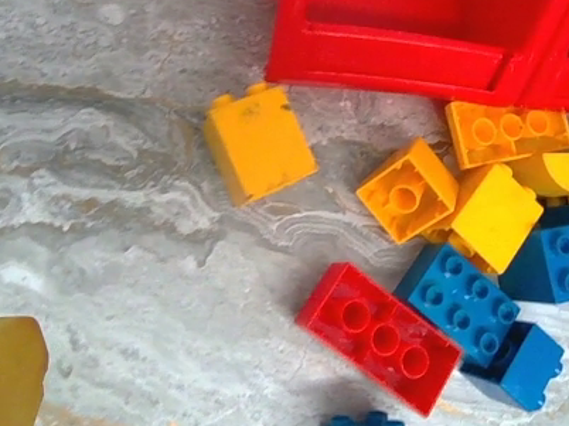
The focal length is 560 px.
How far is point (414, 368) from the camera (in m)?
0.229
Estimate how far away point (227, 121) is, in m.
0.218
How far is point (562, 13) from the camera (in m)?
0.233
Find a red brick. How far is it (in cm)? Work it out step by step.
Position in the image: (380, 336)
Opposite edges: (316, 287), (445, 384)
Size in the image = sqrt((445 - 316)^2 + (384 - 287)^2) = 161 px
Physical size: about 6.7 cm
Distance from the camera = focal length * physical size / size in the image = 560 * 6.7 / 161 = 23.3 cm
